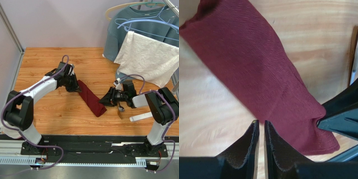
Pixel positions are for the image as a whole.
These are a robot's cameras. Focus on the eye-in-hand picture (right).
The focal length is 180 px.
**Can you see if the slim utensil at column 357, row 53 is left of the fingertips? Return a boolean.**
False

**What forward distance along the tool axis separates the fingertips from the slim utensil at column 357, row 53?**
Approximately 17.9 cm.

